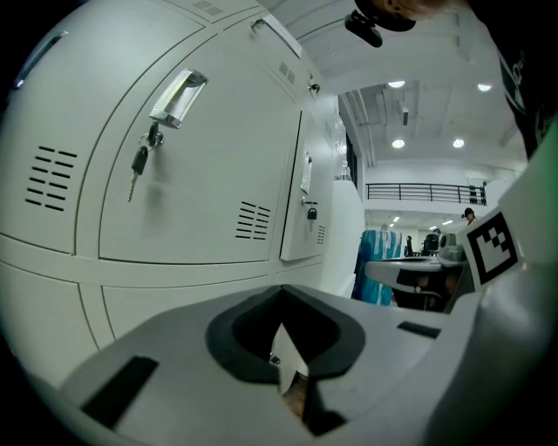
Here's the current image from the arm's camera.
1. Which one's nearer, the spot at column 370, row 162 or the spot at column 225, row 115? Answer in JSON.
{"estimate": "spot at column 225, row 115"}
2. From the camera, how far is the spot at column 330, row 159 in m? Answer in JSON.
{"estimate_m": 0.483}
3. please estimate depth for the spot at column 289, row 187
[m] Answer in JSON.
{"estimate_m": 0.297}
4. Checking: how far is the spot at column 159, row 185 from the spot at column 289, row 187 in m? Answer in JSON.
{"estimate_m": 0.244}
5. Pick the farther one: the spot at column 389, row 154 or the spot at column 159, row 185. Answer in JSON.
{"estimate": "spot at column 389, row 154"}
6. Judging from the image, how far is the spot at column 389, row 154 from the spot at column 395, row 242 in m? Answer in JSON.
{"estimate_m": 5.908}
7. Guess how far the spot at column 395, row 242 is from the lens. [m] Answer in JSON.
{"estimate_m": 1.149}
